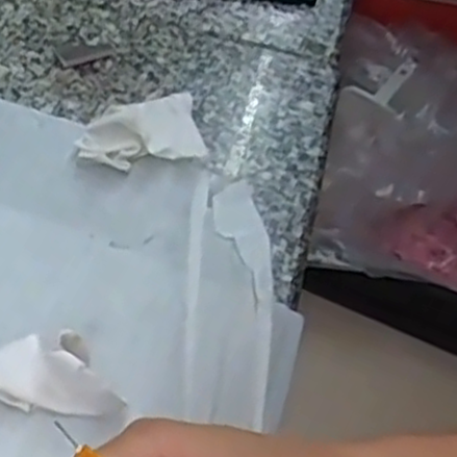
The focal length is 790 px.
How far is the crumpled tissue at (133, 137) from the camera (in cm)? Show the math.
Edge pixels: (76, 151), (199, 130)
True span ≈ 6.9 cm
Span in the image = √((199 − 76)² + (151 − 130)²) = 125 px
Depth = focal length × true span ÷ span in the image = 790 × 6.9 ÷ 125 = 43.6 cm
